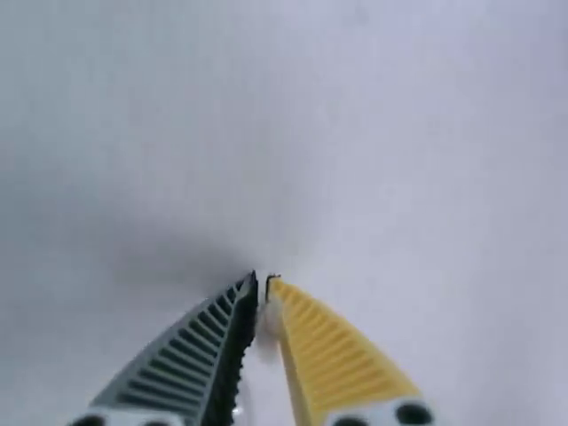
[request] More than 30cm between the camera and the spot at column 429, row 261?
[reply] no
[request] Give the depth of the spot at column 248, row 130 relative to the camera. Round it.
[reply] Depth: 14cm.
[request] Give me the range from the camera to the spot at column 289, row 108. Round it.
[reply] 14cm, roughly.
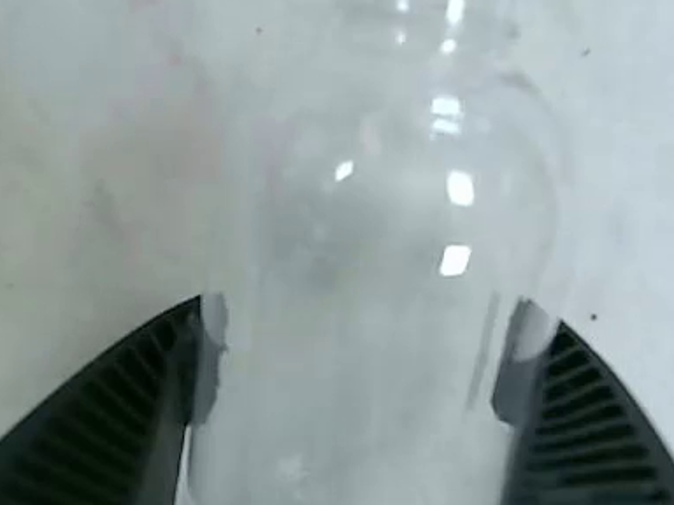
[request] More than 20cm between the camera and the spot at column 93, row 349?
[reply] no
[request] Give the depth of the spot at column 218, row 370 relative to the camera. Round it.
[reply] Depth: 13cm.
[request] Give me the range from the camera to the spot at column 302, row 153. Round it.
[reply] 12cm, roughly.
